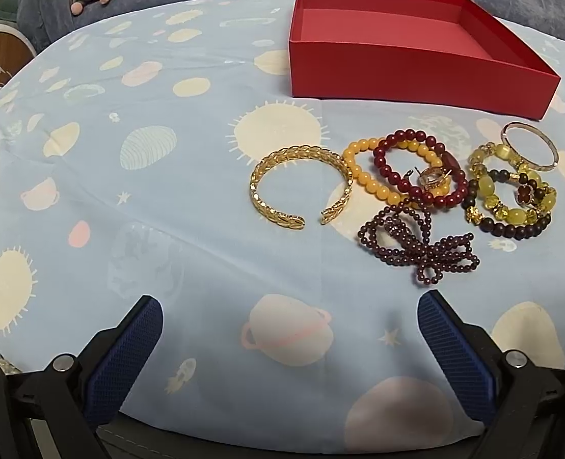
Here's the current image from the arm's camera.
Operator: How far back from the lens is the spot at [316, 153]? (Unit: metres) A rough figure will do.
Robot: 0.19 metres
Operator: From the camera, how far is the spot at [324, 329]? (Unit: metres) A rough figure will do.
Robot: 0.13 metres
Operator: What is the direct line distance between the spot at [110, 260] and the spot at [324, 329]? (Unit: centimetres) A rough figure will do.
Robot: 12 centimetres
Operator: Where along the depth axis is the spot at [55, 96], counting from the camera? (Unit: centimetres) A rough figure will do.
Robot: 28 centimetres
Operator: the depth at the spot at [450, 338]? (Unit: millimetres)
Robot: 84 millimetres
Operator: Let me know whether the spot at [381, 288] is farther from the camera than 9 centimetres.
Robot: yes
